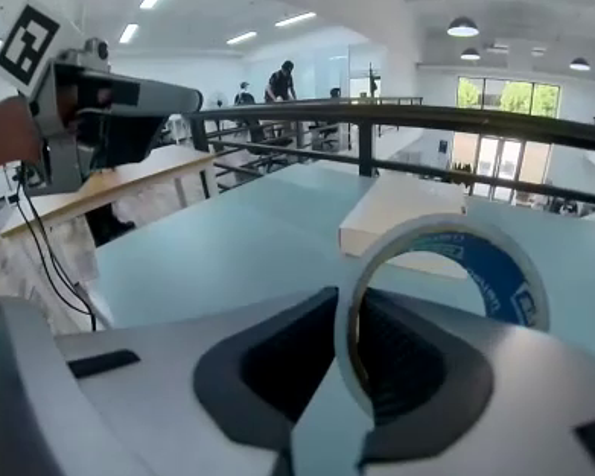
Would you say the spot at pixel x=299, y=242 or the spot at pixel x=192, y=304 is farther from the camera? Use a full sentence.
Between the spot at pixel x=299, y=242 and the spot at pixel x=192, y=304, the greater distance from the camera belongs to the spot at pixel x=299, y=242.

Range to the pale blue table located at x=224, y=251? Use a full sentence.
The photo places the pale blue table located at x=224, y=251 at a depth of 52.7 centimeters.

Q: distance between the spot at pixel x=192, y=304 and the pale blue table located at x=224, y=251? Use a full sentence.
A straight line from the spot at pixel x=192, y=304 to the pale blue table located at x=224, y=251 would be 14.9 centimeters long.

